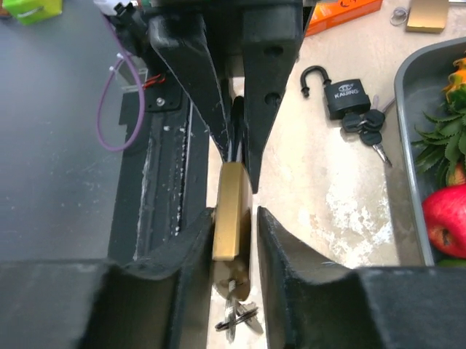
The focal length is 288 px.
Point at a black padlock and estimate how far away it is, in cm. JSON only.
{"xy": [346, 98], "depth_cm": 39.6}
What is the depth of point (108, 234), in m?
0.439
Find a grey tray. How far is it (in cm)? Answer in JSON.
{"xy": [416, 194], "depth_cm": 30.5}
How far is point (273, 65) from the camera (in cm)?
11.9
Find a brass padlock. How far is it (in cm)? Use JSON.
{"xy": [231, 211], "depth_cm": 11.8}
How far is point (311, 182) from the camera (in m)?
0.400
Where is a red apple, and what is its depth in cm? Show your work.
Pixel: (448, 218)
Endpoints: (444, 188), (444, 253)
Span in the image = 253 − 188 = 65 px
Real span ≈ 7.0 cm
Depth = focal length × real span / span in the image = 288 × 7.0 / 65 = 31.0 cm
